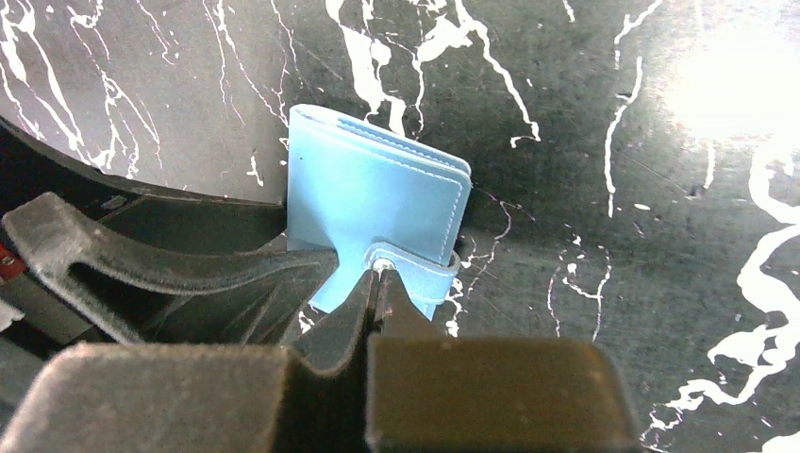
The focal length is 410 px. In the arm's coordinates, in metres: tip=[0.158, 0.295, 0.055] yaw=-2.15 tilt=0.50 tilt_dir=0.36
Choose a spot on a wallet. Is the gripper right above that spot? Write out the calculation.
Wallet: pixel (378, 189)
Where the gripper would land: (406, 241)
Error right in the image: about -0.013 m
Error up in the image: about 0.021 m
Image right, in the arm's axes = (cos(yaw), sin(yaw)) = (cos(-2.15), sin(-2.15)) = (-0.547, -0.837)
Image up, in the arm's axes = (-sin(yaw), cos(yaw)) = (0.837, -0.547)
Move = error right * image right + error up * image up = -0.013 * (-0.547, -0.837) + 0.021 * (0.837, -0.547) = (0.025, -0.001) m
New position = tip + move = (0.158, 0.295) + (0.025, -0.001) = (0.183, 0.294) m
Length of the move = sqrt(0.025^2 + (-0.001)^2) = 0.025 m
Lined up (within 0.02 m)? 0.025 >= 0.02, so no
